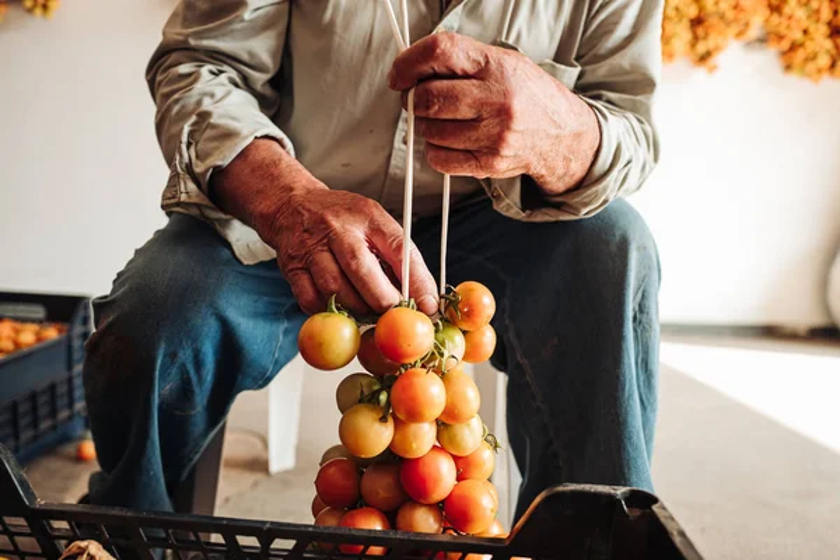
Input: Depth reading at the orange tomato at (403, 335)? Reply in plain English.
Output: It's 72.2 centimeters away.
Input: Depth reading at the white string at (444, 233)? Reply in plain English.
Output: It's 80.1 centimeters away.
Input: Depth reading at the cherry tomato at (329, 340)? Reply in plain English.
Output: It's 73.6 centimeters away.
